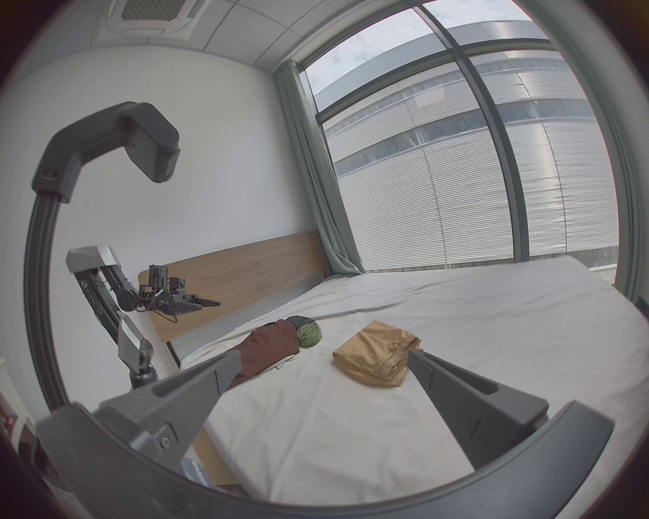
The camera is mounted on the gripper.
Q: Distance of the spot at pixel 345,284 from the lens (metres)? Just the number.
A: 1.39
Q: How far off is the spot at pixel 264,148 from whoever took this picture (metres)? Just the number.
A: 1.43
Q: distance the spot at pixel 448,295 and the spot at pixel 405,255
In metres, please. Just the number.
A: 0.67
